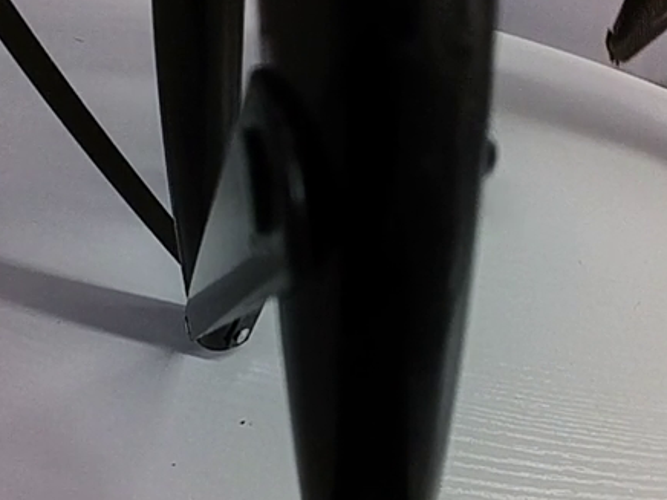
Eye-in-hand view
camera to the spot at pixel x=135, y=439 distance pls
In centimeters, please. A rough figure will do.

16 cm.

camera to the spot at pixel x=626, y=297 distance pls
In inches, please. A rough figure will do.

9 in.

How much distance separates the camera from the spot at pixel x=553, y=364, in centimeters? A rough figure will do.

20 cm.

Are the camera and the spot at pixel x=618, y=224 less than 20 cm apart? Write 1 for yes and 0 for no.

0

